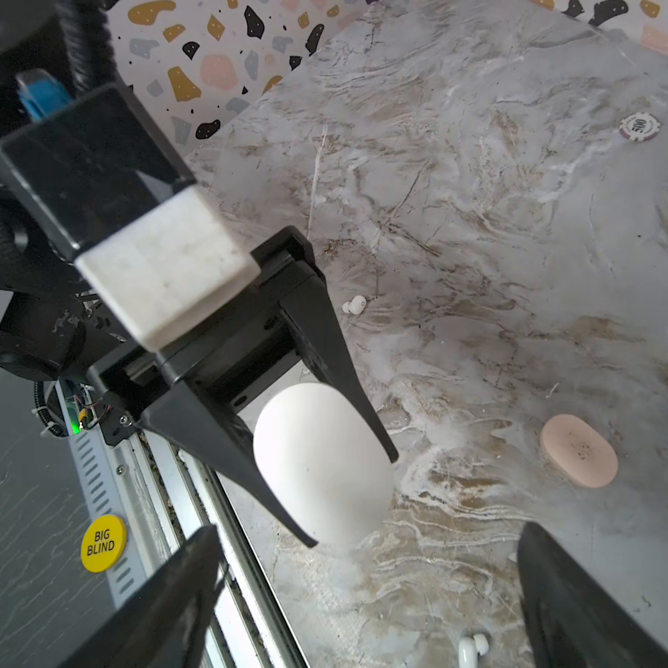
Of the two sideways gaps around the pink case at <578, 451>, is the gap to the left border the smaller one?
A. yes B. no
B.
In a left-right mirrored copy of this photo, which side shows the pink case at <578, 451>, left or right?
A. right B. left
B.
